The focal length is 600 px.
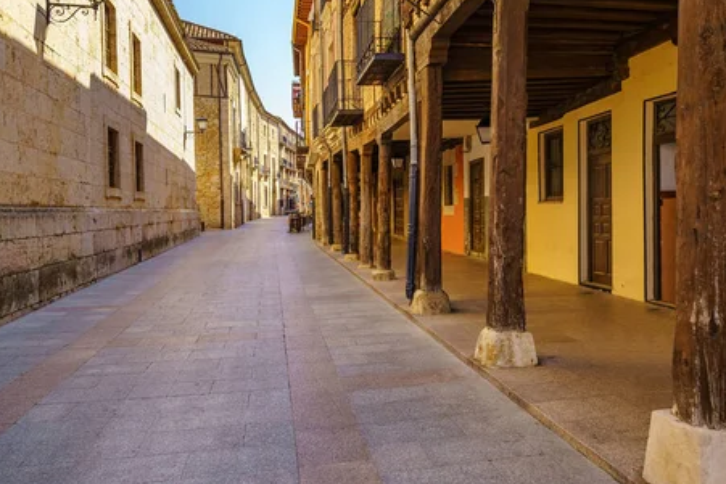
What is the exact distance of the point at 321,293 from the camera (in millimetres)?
9386

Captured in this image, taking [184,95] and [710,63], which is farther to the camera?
[184,95]

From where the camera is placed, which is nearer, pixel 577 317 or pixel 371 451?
pixel 371 451

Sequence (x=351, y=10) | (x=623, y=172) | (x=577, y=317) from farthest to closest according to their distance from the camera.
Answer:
1. (x=351, y=10)
2. (x=623, y=172)
3. (x=577, y=317)

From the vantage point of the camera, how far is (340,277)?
11523 millimetres

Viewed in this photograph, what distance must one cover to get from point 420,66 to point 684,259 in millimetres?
5019

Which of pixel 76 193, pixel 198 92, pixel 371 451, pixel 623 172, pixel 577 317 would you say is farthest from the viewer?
pixel 198 92

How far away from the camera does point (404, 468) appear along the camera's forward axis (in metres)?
3.06

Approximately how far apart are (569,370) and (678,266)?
207 centimetres

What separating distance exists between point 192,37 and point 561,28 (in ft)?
105

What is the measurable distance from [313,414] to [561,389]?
5.45 ft

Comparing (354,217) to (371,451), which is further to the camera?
(354,217)

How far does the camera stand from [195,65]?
25.9 metres

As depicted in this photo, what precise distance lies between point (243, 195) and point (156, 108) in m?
25.6

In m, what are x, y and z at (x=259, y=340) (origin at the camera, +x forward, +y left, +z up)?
(6.15, 1.03, -0.99)

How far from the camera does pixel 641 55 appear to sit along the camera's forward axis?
7.22 metres

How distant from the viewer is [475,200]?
13776mm

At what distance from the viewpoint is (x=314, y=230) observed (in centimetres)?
2379

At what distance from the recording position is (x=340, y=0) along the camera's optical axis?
14.6 m

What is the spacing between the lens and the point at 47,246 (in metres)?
8.54

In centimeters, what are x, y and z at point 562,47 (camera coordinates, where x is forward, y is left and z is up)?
(749, -256, 250)

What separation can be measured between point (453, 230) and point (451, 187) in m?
1.14

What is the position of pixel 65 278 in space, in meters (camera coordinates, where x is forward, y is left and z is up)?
(9.28, 4.47, -0.55)
